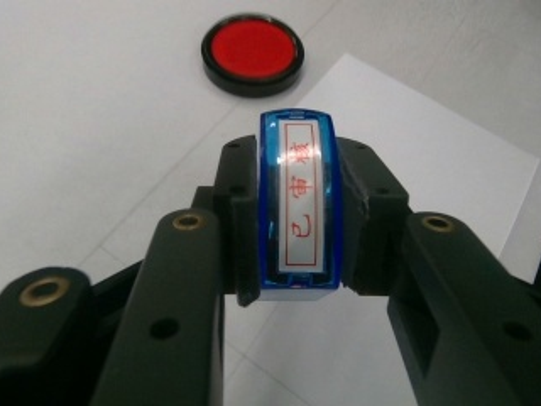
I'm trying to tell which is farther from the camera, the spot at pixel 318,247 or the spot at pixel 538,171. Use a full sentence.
Measured from the camera, the farther of the spot at pixel 318,247 and the spot at pixel 538,171 is the spot at pixel 538,171.
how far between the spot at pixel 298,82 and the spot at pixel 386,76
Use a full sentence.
The distance from the spot at pixel 298,82 to the spot at pixel 386,76 is 64mm.
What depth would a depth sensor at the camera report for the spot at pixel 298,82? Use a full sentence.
The camera is separated from the spot at pixel 298,82 by 250mm.
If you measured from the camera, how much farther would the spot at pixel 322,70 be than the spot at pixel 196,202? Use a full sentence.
The spot at pixel 322,70 is farther from the camera than the spot at pixel 196,202 by 162mm.
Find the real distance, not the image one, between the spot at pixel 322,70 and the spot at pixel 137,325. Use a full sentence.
Going straight from the spot at pixel 322,70 to the spot at pixel 137,325 covers 238mm.
